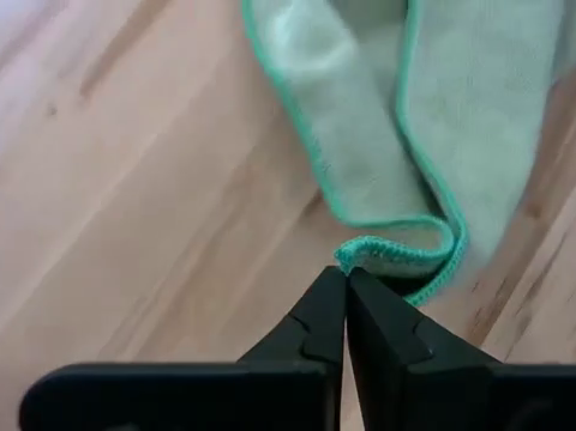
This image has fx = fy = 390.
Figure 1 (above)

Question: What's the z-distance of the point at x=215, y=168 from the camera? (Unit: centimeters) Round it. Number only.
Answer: 22

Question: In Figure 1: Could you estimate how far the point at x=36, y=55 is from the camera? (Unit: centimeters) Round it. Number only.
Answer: 22

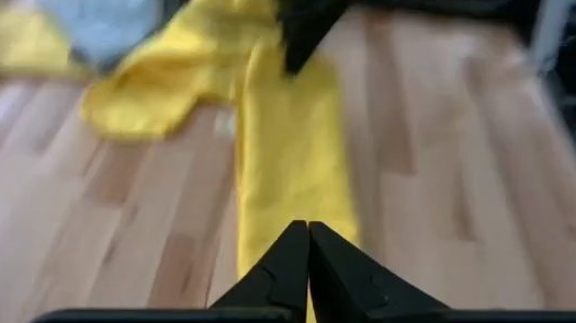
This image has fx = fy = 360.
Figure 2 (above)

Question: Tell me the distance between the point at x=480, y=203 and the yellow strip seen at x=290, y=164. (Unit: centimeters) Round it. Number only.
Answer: 18

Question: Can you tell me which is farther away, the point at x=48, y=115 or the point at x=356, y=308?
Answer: point at x=48, y=115

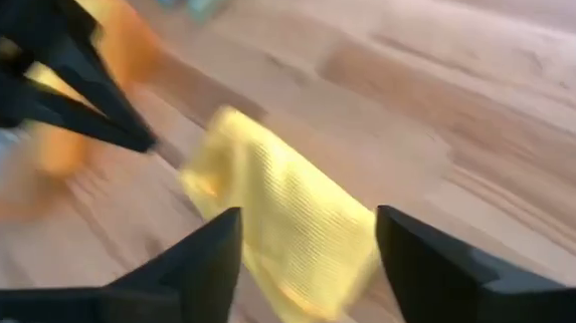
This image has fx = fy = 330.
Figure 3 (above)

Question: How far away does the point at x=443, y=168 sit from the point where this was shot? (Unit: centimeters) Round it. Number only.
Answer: 21

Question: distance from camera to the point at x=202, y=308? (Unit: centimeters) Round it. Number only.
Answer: 7

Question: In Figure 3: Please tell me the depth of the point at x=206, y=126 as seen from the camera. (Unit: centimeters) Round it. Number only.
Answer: 29

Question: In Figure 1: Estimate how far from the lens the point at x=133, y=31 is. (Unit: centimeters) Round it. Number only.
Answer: 22

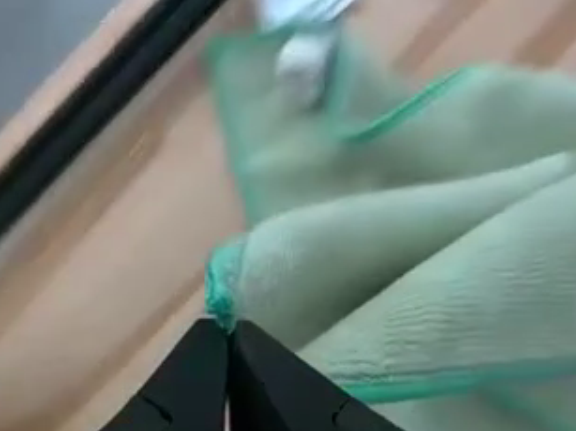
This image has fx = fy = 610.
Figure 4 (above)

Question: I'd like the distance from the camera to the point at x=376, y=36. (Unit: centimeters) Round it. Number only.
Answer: 32

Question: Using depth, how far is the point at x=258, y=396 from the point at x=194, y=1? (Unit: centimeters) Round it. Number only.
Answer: 28

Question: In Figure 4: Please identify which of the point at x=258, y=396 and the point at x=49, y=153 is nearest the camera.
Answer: point at x=258, y=396

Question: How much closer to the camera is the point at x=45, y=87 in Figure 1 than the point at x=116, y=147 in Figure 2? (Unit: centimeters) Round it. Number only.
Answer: 12

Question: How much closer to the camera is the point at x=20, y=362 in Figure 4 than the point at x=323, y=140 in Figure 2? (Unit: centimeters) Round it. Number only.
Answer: 5

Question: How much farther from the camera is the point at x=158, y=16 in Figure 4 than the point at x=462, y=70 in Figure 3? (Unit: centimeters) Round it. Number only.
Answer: 9

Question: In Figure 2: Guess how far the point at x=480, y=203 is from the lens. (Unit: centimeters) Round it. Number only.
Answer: 34

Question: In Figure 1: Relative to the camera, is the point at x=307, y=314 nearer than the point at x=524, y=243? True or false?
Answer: true

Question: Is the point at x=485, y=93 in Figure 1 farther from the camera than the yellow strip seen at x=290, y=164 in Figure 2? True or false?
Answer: false

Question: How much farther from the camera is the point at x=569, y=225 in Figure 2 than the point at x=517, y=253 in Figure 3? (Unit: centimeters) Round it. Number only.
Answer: 15

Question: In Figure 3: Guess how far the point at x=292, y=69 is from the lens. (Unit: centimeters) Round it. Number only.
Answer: 28

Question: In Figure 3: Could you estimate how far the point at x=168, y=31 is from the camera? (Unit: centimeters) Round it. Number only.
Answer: 36

